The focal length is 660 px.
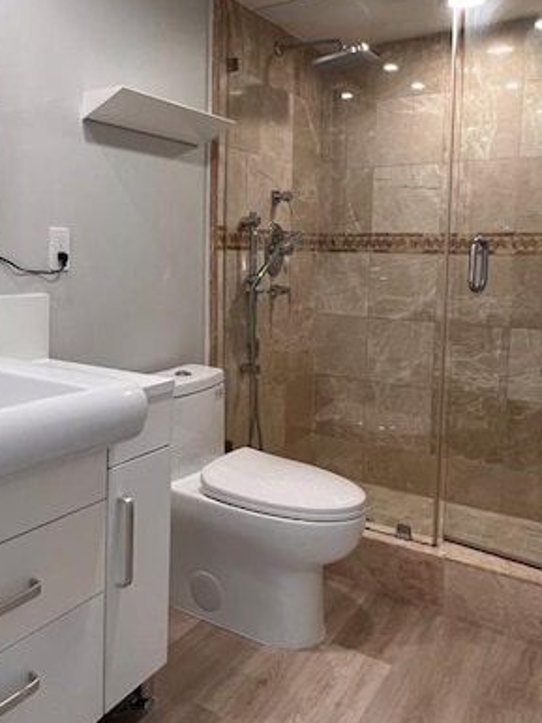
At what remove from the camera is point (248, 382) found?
272 cm

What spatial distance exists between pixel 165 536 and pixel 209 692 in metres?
0.50

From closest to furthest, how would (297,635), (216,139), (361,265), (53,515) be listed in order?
(53,515) < (297,635) < (216,139) < (361,265)

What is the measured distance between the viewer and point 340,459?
306 centimetres

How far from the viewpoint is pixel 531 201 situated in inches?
105

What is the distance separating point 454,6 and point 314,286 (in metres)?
1.24

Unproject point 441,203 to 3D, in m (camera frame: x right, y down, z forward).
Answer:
(0.67, -0.65, 2.74)

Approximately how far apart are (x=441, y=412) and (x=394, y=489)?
354 mm

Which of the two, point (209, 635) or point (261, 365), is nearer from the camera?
point (209, 635)

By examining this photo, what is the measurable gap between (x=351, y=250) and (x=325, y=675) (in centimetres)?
174

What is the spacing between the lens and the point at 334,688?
1.88 meters

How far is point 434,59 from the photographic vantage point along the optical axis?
2.59 metres

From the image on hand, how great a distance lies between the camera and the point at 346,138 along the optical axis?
2.92m

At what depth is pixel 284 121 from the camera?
9.06 feet

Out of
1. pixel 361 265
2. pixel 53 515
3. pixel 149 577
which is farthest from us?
pixel 361 265

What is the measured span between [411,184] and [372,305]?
54 cm

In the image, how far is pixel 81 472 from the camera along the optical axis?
131 centimetres

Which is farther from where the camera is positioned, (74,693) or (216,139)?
(216,139)

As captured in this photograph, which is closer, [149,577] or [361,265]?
[149,577]

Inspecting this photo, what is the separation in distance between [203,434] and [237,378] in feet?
1.55

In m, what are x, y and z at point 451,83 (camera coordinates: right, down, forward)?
(0.67, -1.07, 2.56)

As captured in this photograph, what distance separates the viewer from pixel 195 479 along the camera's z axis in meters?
2.13

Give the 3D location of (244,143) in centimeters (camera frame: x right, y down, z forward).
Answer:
(-11, -87, 257)
